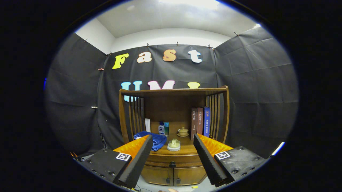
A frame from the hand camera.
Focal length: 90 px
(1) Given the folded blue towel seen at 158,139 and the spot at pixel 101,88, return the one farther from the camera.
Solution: spot at pixel 101,88
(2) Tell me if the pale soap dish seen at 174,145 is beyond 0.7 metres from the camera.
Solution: No.
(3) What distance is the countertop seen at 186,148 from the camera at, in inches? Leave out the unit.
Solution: 17.4
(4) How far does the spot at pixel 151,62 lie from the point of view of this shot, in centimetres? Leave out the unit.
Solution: 116.6
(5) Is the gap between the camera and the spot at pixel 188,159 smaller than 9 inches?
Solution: No.
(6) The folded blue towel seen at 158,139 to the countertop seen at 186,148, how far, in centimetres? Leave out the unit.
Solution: 18.4
